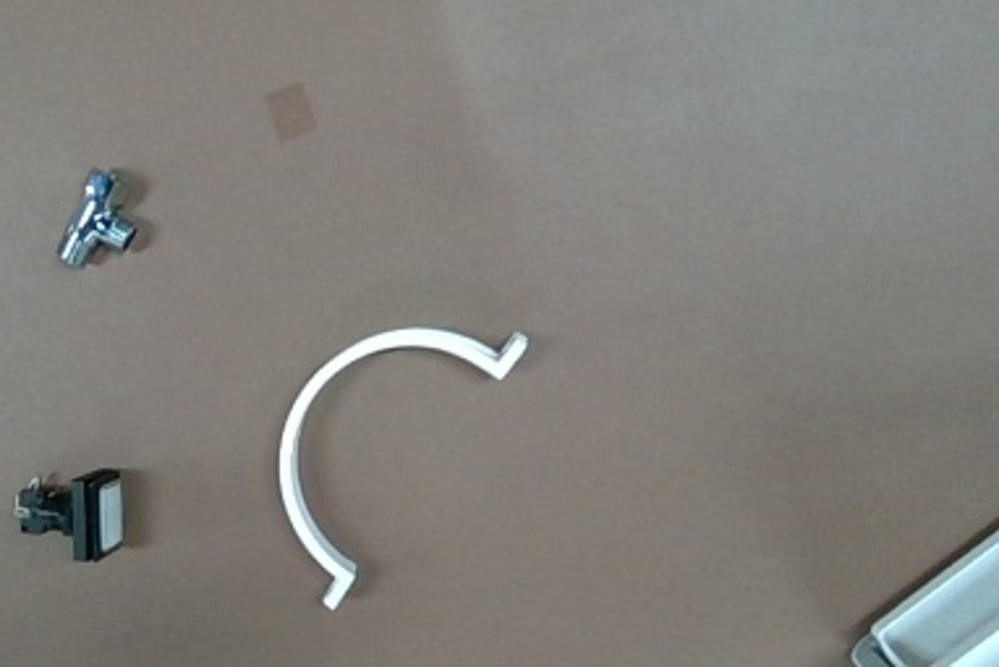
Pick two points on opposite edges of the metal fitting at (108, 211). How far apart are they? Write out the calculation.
Real size ≈ 5.0 cm
Edges: (90, 257), (121, 182)
Size in the image = √((121 − 90)² + (257 − 182)²) = 81 px
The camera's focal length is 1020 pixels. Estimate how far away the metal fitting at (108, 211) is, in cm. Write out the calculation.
Depth = focal length × real size / size in the image = 1020 × 5.0 / 81 = 63.0 cm
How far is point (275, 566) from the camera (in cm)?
62.8
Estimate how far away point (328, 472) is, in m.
0.620
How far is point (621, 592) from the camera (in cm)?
61.6
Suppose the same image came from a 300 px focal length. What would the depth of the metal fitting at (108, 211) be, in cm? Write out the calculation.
Depth = focal length × real size / size in the image = 300 × 5.0 / 81 = 18.5 cm
